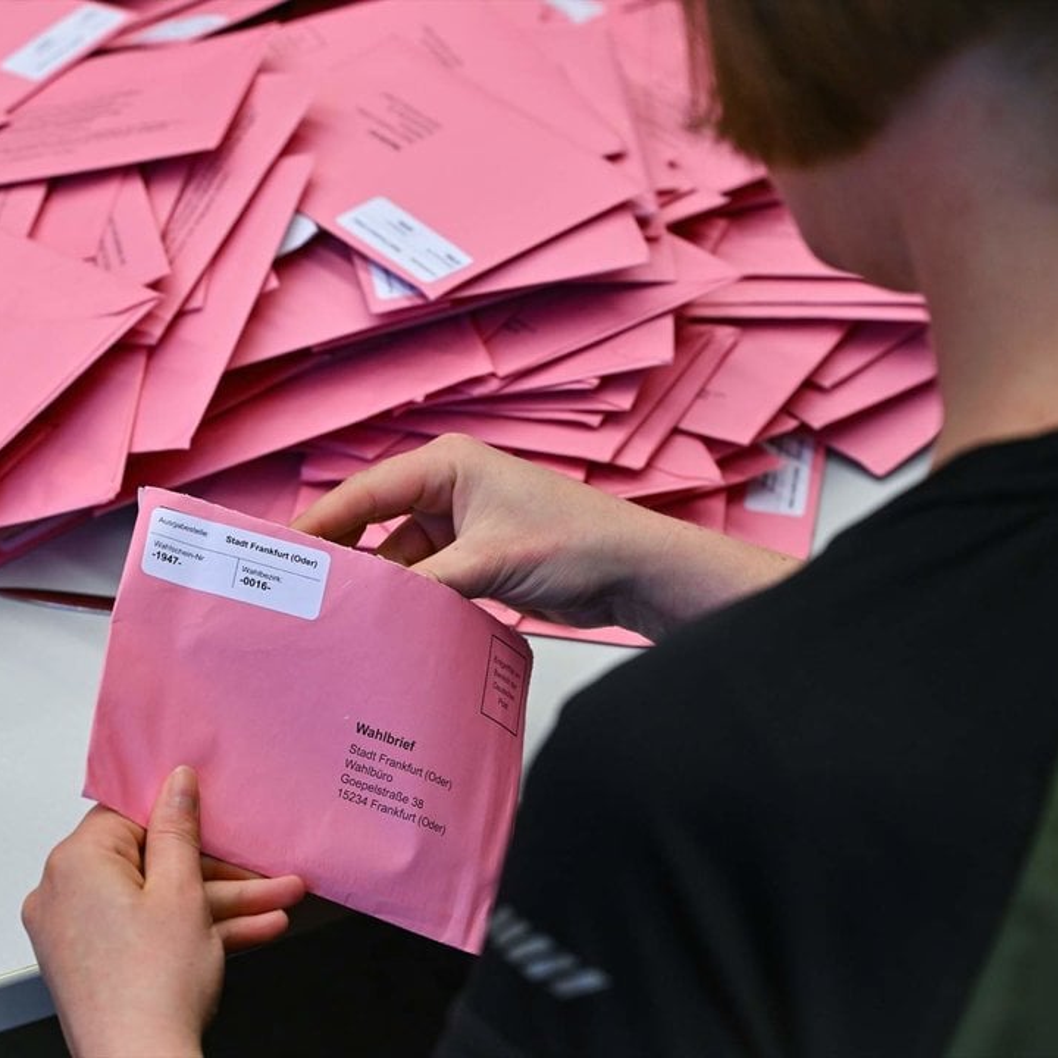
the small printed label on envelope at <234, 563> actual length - 88 mm.
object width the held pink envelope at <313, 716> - 225 mm.
